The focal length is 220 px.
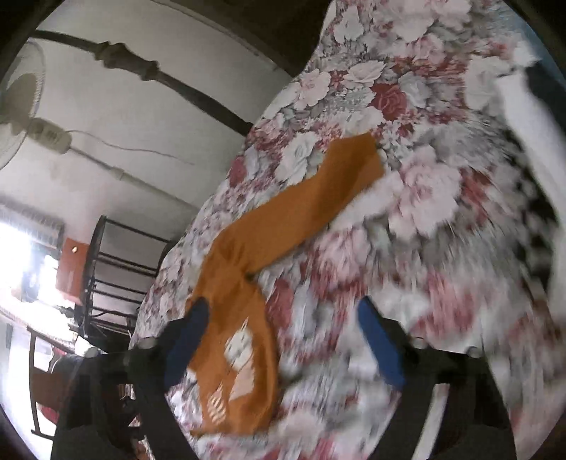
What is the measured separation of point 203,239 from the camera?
48.5 cm

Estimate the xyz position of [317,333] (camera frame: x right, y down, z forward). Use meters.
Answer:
(0.039, 0.106, 0.233)

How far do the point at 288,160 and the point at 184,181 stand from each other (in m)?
0.787

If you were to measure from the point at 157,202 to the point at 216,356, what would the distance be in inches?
35.73

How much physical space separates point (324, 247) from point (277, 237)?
0.291ft

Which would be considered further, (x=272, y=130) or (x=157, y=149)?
(x=157, y=149)

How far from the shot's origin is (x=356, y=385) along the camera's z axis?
16.8cm

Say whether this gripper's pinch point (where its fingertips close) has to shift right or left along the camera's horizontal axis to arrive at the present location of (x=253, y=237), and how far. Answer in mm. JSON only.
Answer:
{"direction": "left", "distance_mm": 53}

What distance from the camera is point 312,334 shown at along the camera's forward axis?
23.8 centimetres

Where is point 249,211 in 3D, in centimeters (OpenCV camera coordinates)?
(-6.3, -5.5, 40.2)

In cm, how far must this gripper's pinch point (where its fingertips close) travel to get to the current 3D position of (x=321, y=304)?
13.0

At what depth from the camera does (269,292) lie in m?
0.324

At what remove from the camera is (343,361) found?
19.1 centimetres

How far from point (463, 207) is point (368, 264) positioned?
0.397 feet

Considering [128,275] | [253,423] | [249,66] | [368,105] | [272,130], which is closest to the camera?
[253,423]

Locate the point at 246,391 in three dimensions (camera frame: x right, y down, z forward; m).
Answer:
(-0.052, 0.211, 0.253)

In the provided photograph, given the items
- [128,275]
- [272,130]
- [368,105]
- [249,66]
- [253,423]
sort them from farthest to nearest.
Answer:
[128,275], [249,66], [272,130], [368,105], [253,423]

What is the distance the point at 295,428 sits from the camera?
7.07 inches

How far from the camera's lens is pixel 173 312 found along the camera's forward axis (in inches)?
22.21

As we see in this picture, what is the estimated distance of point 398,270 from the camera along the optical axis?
194mm

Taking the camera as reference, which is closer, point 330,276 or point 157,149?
point 330,276

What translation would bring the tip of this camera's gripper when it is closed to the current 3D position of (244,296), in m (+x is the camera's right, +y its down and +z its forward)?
(-0.066, 0.056, 0.226)

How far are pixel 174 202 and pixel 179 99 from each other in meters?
0.452

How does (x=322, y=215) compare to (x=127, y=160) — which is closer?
(x=322, y=215)

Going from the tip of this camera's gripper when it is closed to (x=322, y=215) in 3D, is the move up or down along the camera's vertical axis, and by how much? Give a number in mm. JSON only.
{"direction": "up", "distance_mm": 71}

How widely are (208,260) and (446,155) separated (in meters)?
0.455

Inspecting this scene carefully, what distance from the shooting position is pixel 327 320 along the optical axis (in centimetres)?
23.1
